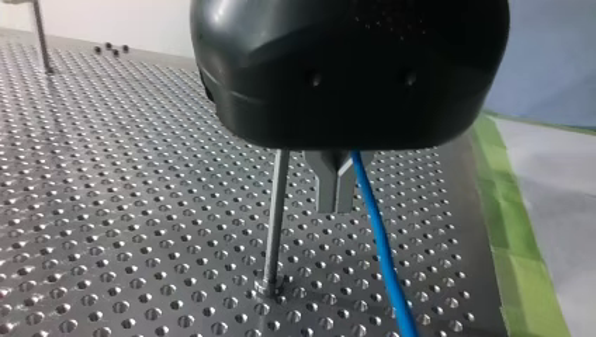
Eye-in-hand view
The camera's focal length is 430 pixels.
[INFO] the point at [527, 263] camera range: 33.3cm
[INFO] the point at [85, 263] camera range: 27.9cm
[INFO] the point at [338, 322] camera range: 26.1cm
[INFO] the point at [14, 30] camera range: 72.0cm
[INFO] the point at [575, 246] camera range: 36.8cm
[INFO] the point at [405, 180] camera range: 42.4cm
